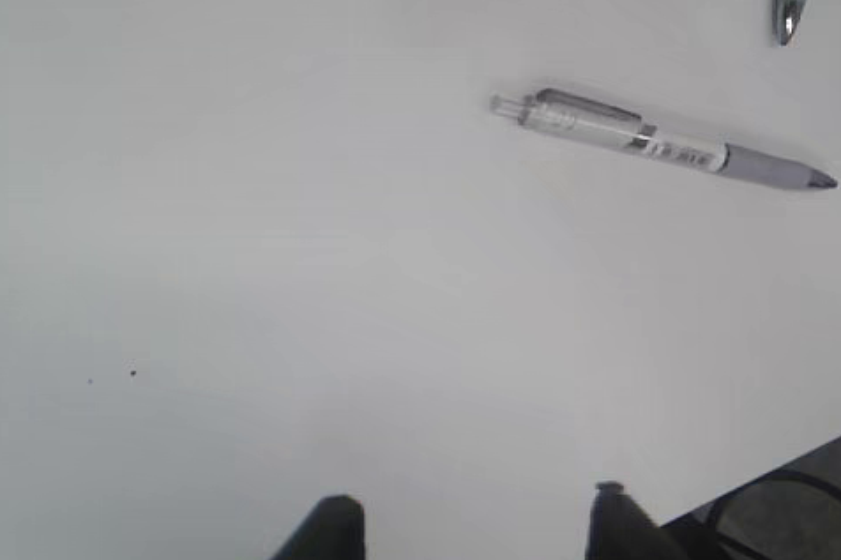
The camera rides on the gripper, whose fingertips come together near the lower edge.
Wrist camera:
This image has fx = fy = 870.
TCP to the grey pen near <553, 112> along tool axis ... 22.0 cm
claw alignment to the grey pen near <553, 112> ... Right: 2.9 cm and up: 3.3 cm
